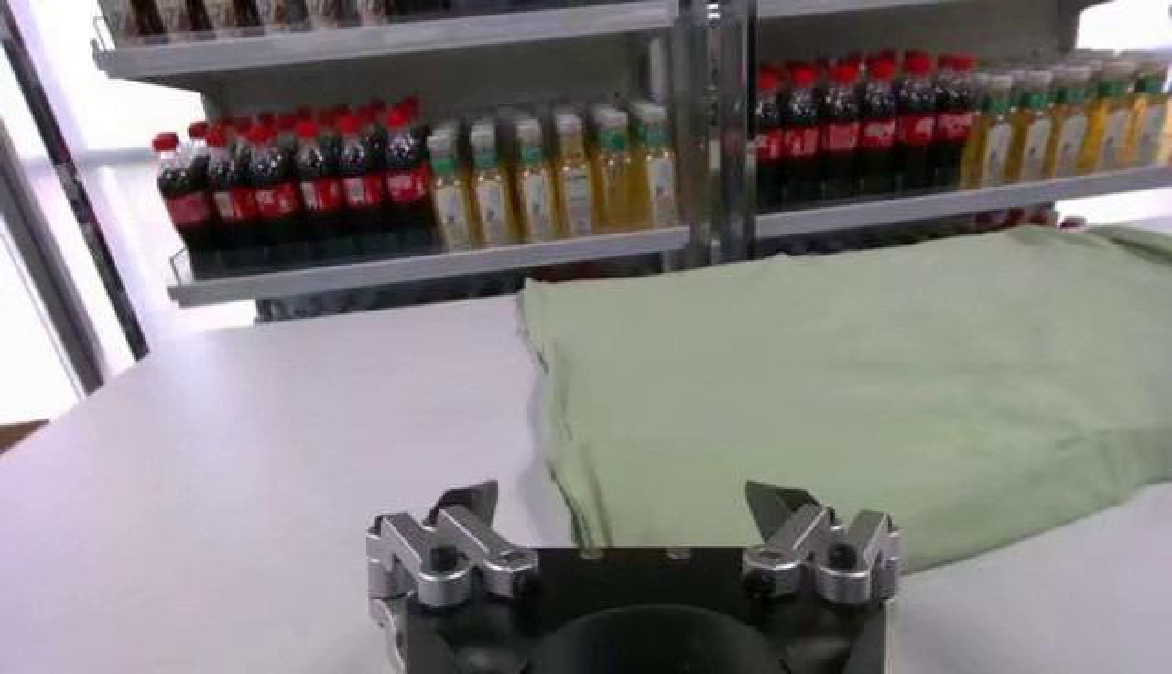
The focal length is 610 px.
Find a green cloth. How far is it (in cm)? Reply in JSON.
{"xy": [929, 380], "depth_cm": 37.4}
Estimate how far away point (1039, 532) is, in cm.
25.8
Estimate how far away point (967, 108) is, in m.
1.05
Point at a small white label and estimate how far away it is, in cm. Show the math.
Pixel: (539, 211)
Edges: (533, 174), (542, 240)
Size in pixels = √((542 − 533)² + (240 − 174)²) = 67 px
Actual size ≈ 11.0 cm
Distance = focal length × actual size / size in pixels = 610 × 11.0 / 67 = 100.1 cm
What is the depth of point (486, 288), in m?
1.28
